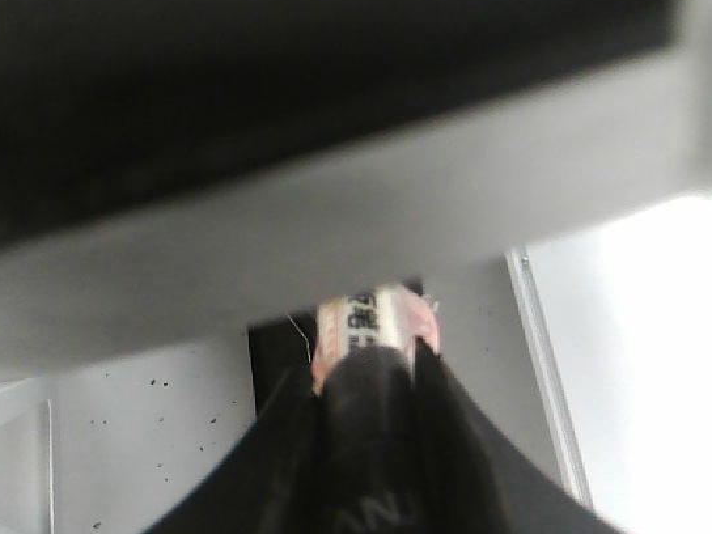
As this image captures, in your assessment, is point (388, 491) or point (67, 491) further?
point (67, 491)

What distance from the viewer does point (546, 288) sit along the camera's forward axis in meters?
0.40

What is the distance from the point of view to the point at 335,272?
0.14m

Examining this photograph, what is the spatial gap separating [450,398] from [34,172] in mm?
74

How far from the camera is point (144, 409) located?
2.152ft

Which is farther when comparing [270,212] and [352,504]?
[270,212]

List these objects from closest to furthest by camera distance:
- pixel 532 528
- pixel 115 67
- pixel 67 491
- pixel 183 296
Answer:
1. pixel 532 528
2. pixel 115 67
3. pixel 183 296
4. pixel 67 491

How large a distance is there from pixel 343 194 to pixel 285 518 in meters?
0.06

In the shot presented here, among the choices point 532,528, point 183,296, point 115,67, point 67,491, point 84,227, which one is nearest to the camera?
point 532,528

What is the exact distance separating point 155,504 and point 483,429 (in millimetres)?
631

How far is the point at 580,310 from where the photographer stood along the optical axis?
374 millimetres

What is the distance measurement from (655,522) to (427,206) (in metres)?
0.29

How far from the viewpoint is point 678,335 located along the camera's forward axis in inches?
12.61

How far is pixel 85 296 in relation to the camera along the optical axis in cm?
13.2

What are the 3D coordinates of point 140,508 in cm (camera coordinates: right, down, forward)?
(-20.2, 22.6, 62.2)

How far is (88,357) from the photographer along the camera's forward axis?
0.557ft

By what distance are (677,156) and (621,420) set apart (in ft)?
0.90

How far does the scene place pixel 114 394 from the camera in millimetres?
615

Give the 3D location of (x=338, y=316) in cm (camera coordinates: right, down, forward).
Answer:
(-0.4, 1.1, 14.1)

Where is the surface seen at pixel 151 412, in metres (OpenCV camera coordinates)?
(-0.208, 0.148, 0.667)

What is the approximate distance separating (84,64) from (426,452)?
7.5cm

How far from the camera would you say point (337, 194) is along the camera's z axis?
0.11 m

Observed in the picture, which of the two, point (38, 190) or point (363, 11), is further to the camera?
point (38, 190)
